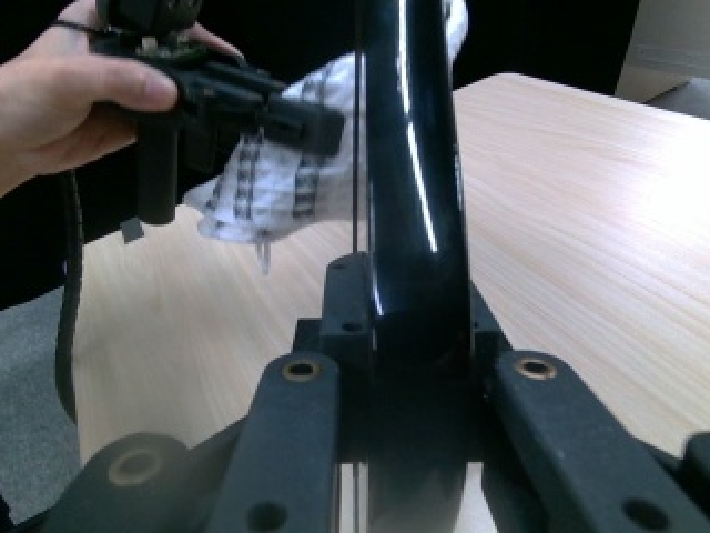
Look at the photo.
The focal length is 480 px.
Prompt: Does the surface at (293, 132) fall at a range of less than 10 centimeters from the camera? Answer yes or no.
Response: no

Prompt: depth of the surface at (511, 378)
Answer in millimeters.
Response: 71 millimeters

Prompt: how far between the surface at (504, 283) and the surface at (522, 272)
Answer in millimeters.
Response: 18 millimeters

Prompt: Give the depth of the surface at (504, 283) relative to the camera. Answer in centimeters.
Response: 34.5 centimeters

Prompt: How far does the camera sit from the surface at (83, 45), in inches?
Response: 10.0 inches

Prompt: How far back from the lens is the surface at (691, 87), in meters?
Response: 1.896 meters

